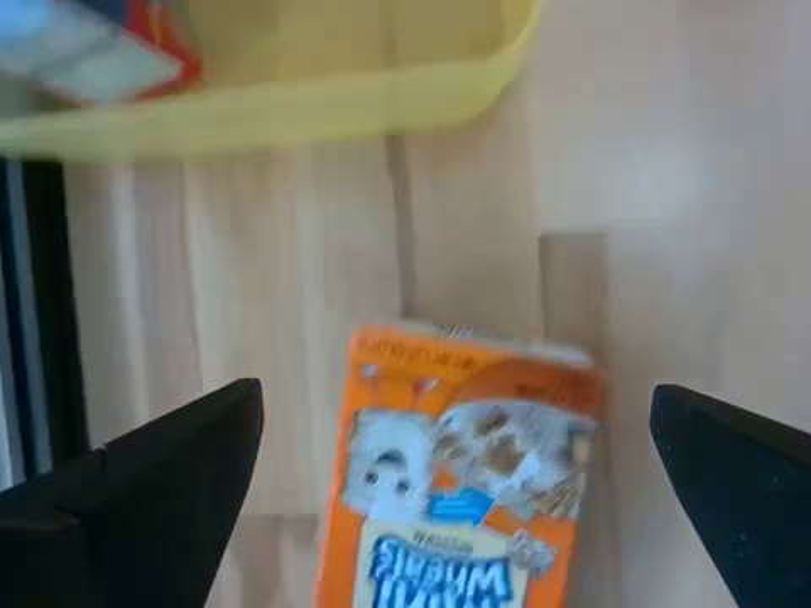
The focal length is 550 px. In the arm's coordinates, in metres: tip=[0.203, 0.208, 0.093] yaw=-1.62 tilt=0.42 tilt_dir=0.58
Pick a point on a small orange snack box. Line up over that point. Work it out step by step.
Small orange snack box: at (467, 482)
Where the gripper would land: (489, 373)
Error right in the picture: about -0.006 m
Error up in the picture: about -0.032 m
Picture right, in the arm's axes = (cos(yaw), sin(yaw)) = (cos(-1.62), sin(-1.62)) = (-0.049, -0.999)
Picture up, in the arm's axes = (-sin(yaw), cos(yaw)) = (0.999, -0.049)
Move = error right * picture right + error up * picture up = -0.006 * (-0.049, -0.999) + (-0.032) * (0.999, -0.049) = (-0.032, 0.008) m
New position = tip + move = (0.203, 0.208) + (-0.032, 0.008) = (0.171, 0.216) m
Distance to move = sqrt((-0.032)^2 + 0.008^2) = 0.033 m
Lined up before the move (within 0.02 m)? 0.033 >= 0.02, so no
